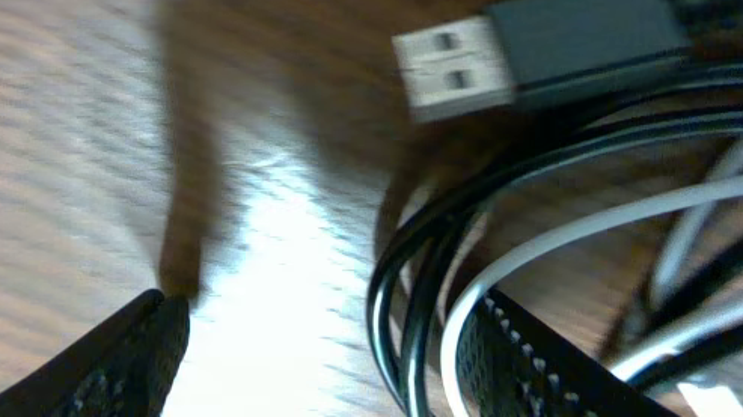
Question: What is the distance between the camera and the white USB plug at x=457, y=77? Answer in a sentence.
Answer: The white USB plug at x=457, y=77 has a depth from the camera of 6.1 cm.

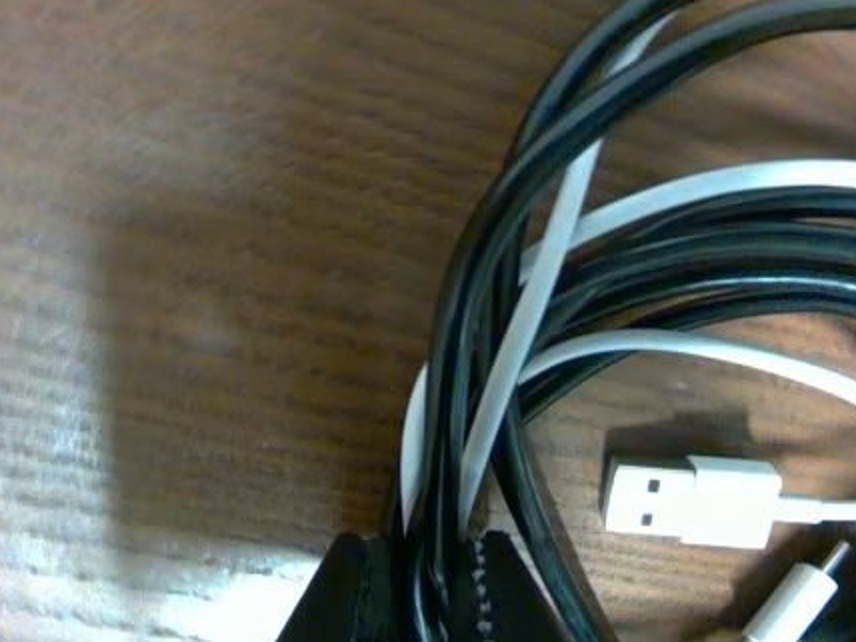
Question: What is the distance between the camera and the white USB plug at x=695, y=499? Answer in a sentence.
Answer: The white USB plug at x=695, y=499 has a depth from the camera of 10.6 cm.

